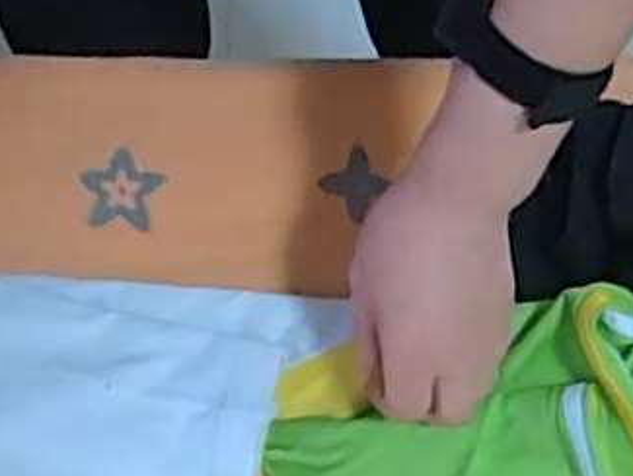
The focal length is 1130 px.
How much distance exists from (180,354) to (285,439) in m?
0.08

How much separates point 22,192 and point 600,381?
35.5 centimetres

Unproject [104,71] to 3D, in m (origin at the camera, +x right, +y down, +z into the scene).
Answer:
(-0.128, -0.100, 0.697)

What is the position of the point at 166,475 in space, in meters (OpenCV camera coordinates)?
(-0.080, 0.126, 0.594)

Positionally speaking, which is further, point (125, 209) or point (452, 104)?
point (125, 209)

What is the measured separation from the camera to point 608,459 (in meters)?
0.58

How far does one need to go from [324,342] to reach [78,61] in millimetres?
234

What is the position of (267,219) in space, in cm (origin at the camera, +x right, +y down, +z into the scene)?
(-2.8, -1.0, 67.0)

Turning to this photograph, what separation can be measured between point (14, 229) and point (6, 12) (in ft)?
0.46

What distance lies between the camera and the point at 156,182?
67.3 cm

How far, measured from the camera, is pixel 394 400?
21.72 inches

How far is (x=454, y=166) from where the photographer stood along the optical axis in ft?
1.61

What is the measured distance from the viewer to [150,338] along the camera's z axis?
626 mm

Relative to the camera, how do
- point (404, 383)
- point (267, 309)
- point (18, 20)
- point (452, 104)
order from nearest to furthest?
point (452, 104) → point (404, 383) → point (267, 309) → point (18, 20)

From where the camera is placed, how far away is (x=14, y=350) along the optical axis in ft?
2.02

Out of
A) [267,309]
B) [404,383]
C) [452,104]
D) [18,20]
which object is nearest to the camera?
[452,104]

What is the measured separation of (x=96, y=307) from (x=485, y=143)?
260mm

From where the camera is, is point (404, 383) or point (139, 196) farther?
point (139, 196)

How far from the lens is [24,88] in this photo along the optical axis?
2.278 ft

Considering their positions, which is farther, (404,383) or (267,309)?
(267,309)

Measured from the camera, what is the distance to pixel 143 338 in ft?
2.05

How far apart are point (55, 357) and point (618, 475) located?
0.31 metres

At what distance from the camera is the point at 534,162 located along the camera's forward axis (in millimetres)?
491
